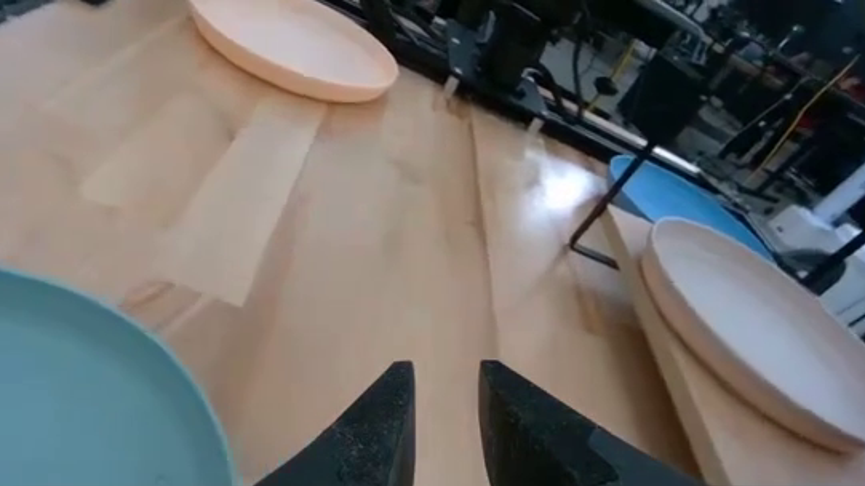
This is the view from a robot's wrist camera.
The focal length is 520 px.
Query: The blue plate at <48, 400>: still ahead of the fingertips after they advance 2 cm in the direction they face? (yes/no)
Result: Yes.
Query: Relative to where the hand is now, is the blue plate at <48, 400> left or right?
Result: left
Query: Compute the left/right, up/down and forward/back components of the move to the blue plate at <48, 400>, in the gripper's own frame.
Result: 13.1 cm left; 4.1 cm down; 5.5 cm forward.
